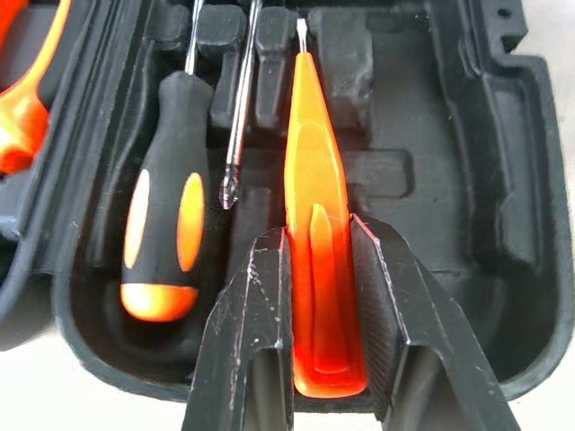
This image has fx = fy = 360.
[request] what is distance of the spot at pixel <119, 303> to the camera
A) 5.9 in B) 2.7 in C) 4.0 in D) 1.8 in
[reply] C
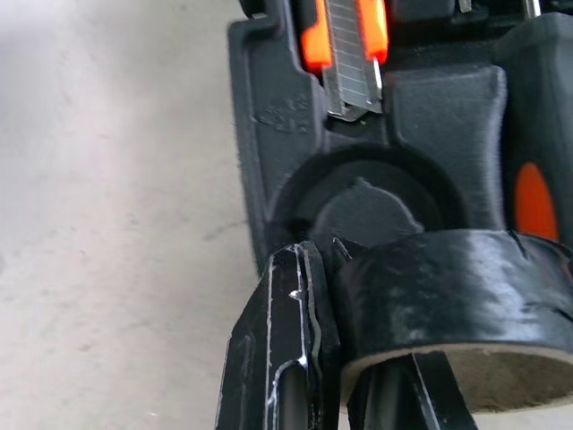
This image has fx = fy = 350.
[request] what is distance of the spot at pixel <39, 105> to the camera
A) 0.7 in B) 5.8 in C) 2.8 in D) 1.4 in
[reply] B
